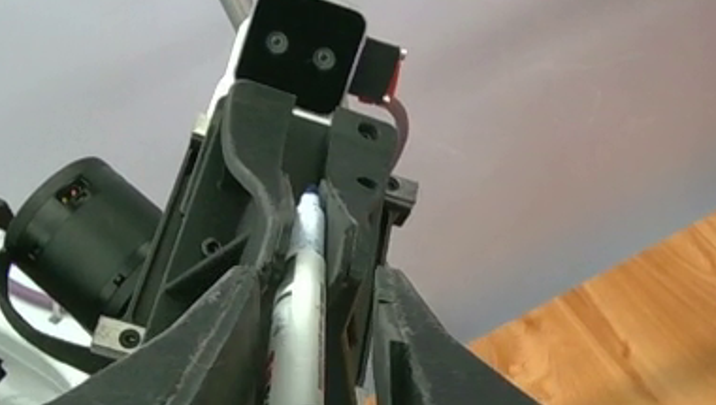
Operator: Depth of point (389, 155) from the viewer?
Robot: It's 26.0 cm away.
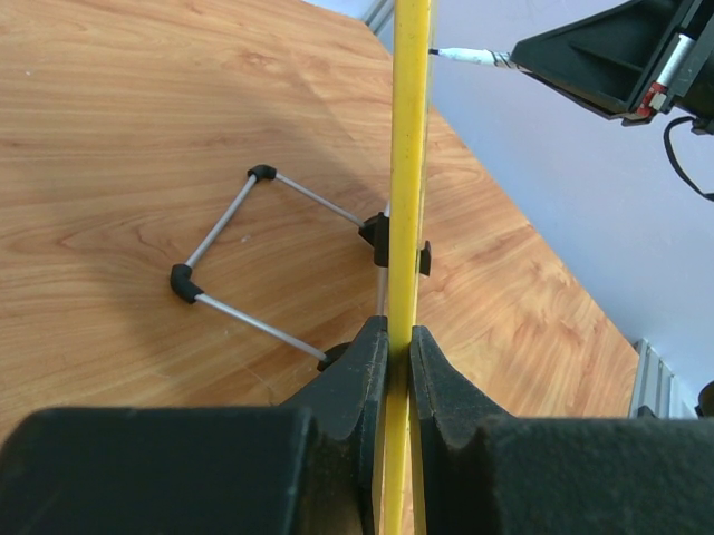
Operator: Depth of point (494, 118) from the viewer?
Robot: It's 79.4 cm away.
